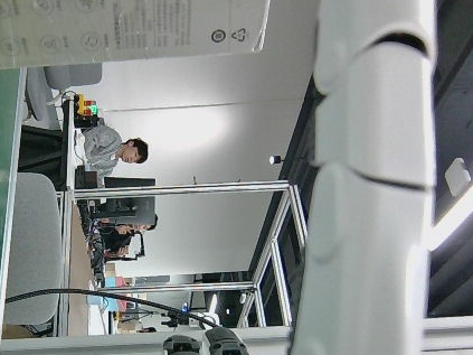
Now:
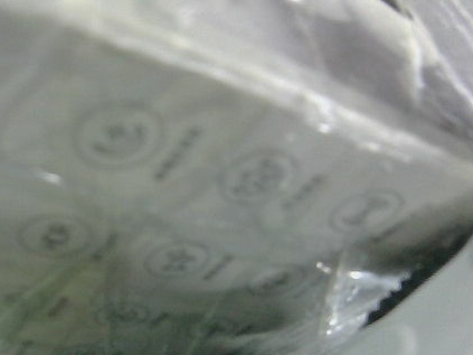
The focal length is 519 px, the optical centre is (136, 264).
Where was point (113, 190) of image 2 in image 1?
out of view
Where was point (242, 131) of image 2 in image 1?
out of view
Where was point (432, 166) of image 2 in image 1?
out of view
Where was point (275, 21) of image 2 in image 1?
out of view
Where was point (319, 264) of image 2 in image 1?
out of view
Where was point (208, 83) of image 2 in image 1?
out of view
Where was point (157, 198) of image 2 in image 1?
out of view
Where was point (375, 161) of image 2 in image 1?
out of view
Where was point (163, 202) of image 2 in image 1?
out of view
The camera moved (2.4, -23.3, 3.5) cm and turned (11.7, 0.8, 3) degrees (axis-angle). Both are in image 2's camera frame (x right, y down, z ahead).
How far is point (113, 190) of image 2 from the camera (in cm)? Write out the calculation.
Same point in image 1: out of view, so can't triangulate
Depth ≈ 7.8 cm
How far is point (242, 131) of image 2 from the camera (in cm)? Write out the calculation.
Same point in image 1: out of view, so can't triangulate
Depth ≈ 7.1 cm
